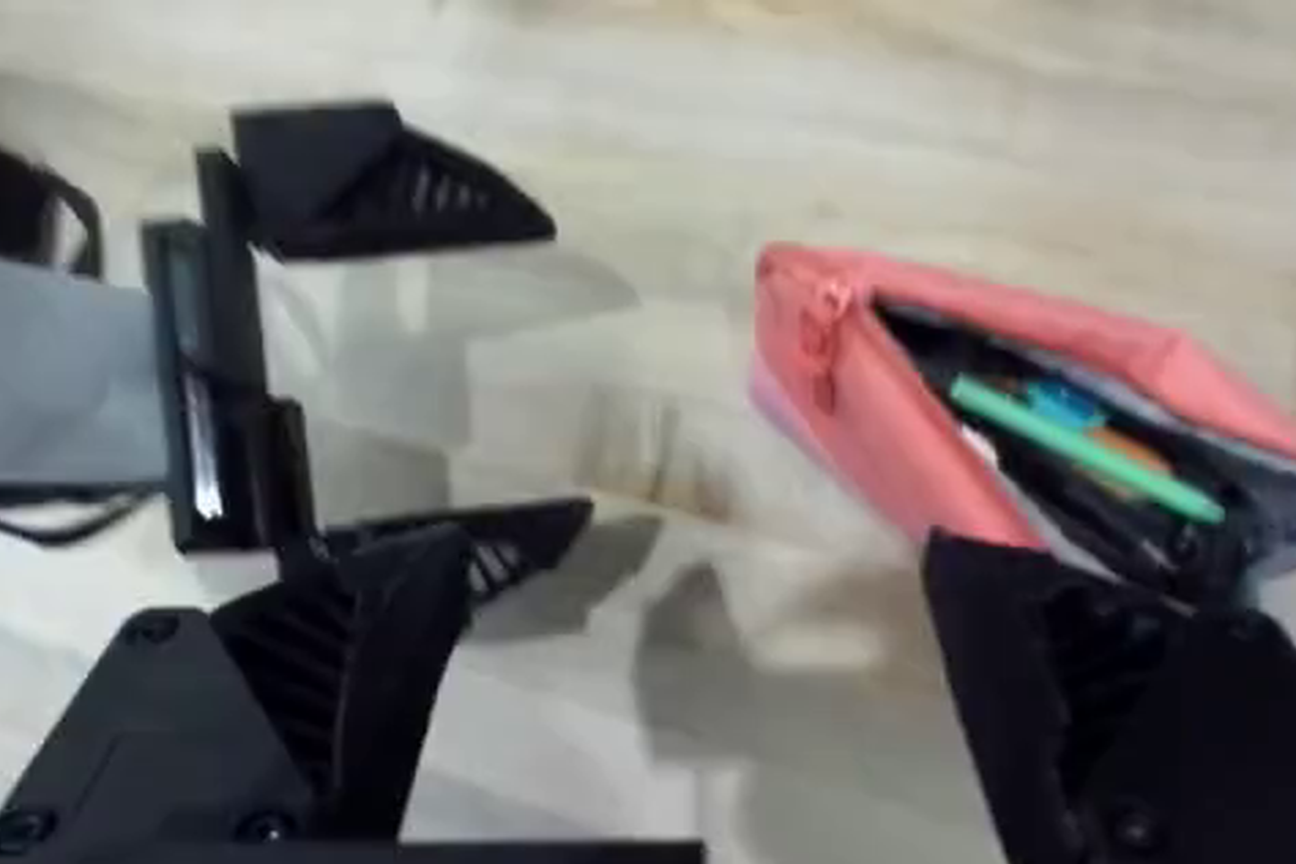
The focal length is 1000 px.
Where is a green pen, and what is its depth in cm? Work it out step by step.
Position in the image: (980, 397)
Edges: (951, 386), (1221, 518)
Size in pixels = sqrt((1221 - 951)**2 + (518 - 386)**2) = 301 px
Real size ~ 11.1 cm
Distance from the camera = focal length * real size / size in pixels = 1000 * 11.1 / 301 = 36.9 cm
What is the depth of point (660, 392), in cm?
45.2
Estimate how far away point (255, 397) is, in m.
0.316
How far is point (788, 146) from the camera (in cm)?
45.6
